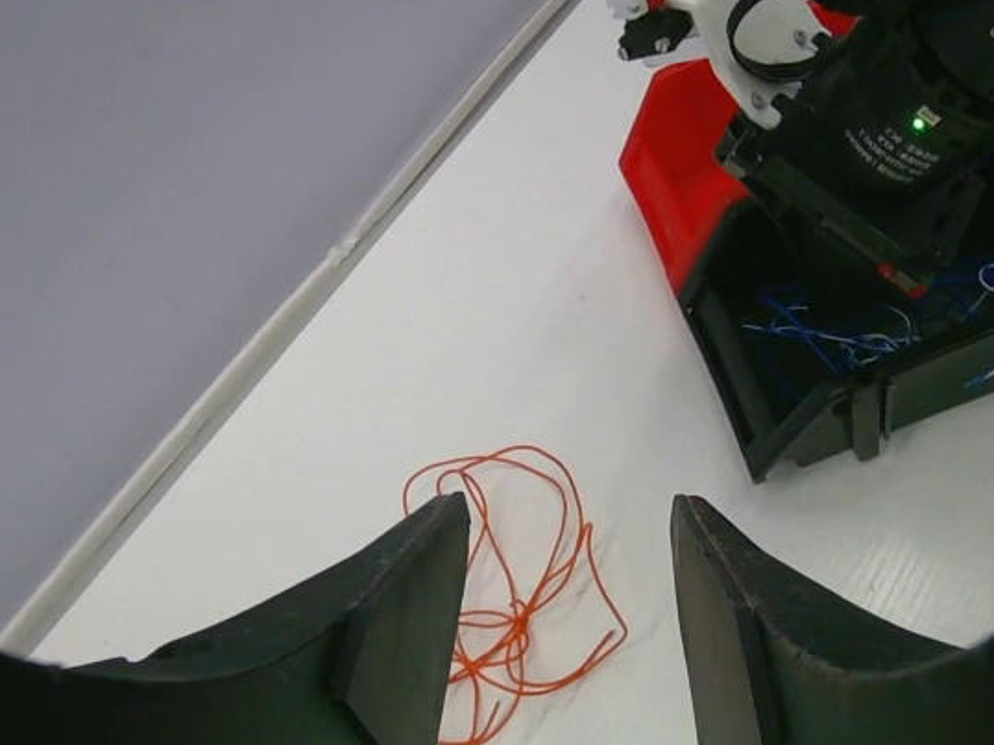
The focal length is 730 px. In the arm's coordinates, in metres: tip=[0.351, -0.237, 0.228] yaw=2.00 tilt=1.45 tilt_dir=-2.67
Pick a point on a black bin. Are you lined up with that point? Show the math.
Black bin: pixel (961, 372)
Where the gripper would land if lowered vertically: (746, 704)
Offset right in the image ≈ 0.115 m
Offset up in the image ≈ 0.118 m
Image right, in the arm's axes = (cos(yaw), sin(yaw)) = (cos(2.00), sin(2.00)) = (-0.416, 0.909)
Image up, in the arm's axes = (-sin(yaw), cos(yaw)) = (-0.909, -0.416)
Move = offset right × image right + offset up × image up = 0.115 × (-0.416, 0.909) + 0.118 × (-0.909, -0.416) = (-0.155, 0.055) m
Goal = tip + move = (0.351, -0.237) + (-0.155, 0.055) = (0.196, -0.182) m
Distance to move = √((-0.155)² + 0.055²) = 0.164 m
Lined up (within 0.02 m)? 0.164 ≥ 0.02, so no
